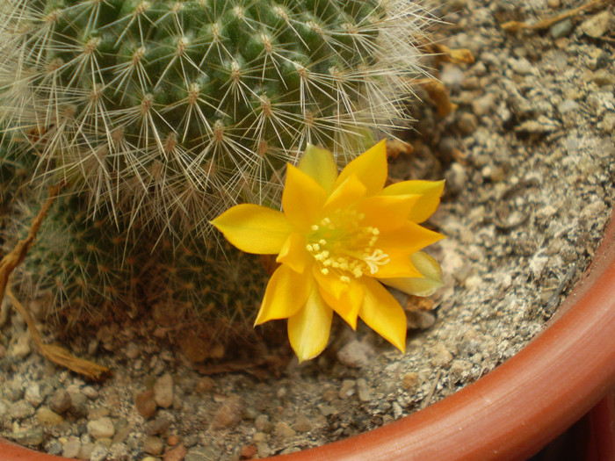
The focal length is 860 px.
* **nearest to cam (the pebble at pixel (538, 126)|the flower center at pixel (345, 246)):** the flower center
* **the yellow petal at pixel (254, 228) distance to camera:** 0.121 m
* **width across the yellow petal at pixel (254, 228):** 0.007 m
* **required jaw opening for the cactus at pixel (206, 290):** 0.020 m
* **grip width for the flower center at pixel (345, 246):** 0.012 m
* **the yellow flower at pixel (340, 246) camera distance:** 0.128 m
